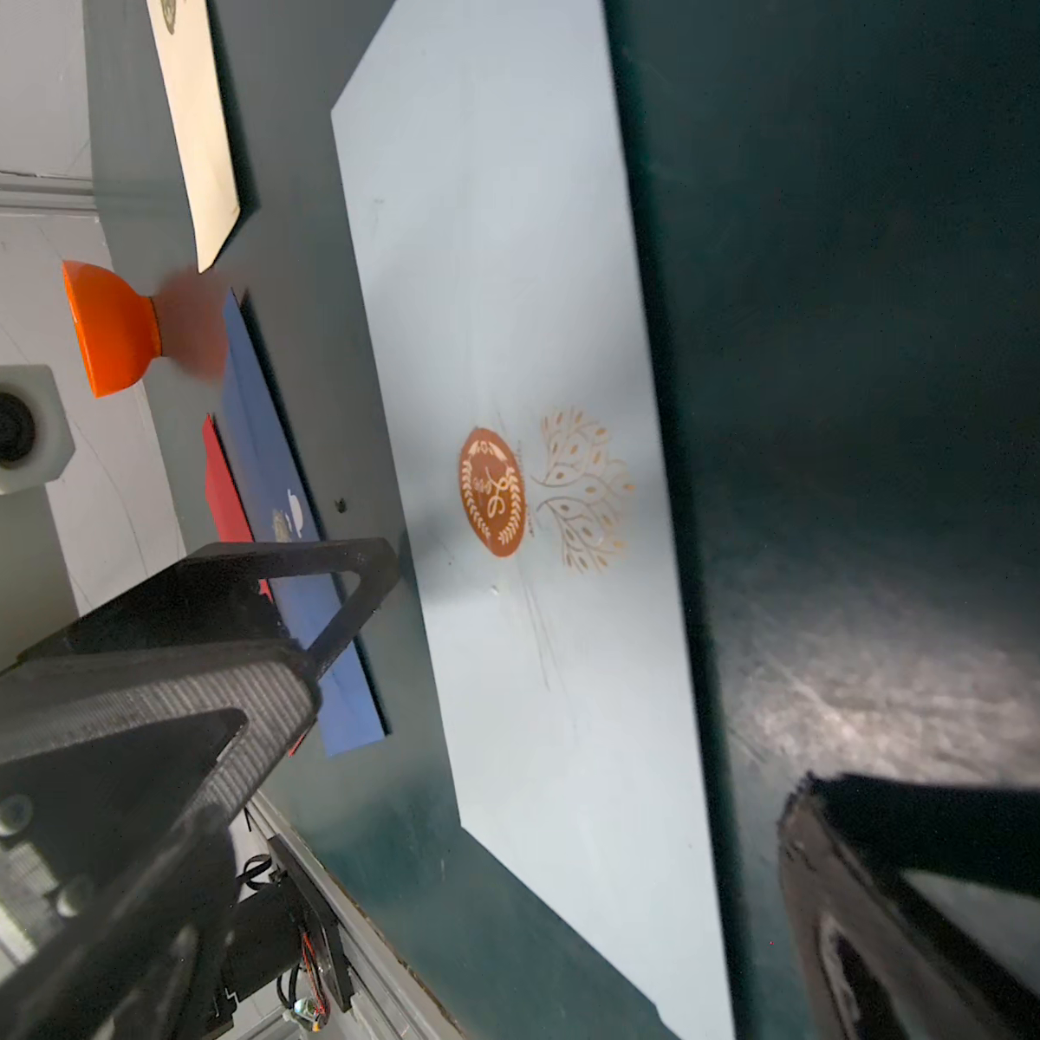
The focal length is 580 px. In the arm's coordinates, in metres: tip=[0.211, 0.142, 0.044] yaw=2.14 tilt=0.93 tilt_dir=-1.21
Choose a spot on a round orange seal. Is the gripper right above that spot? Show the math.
Round orange seal: at (491, 478)
Where the gripper would land: (660, 741)
Offset right in the picture ≈ -0.055 m
Offset up in the picture ≈ 0.041 m
Picture right, in the arm's axes = (cos(yaw), sin(yaw)) = (cos(2.14), sin(2.14)) = (-0.539, 0.842)
Picture up, in the arm's axes = (-sin(yaw), cos(yaw)) = (-0.842, -0.539)
Move = offset right * picture right + offset up * picture up = -0.055 * (-0.539, 0.842) + 0.041 * (-0.842, -0.539) = (-0.005, -0.068) m
New position = tip + move = (0.211, 0.142) + (-0.005, -0.068) = (0.206, 0.074) m
Length of the move = sqrt((-0.005)^2 + (-0.068)^2) = 0.068 m
Lined up (within 0.02 m)? 0.068 >= 0.02, so no
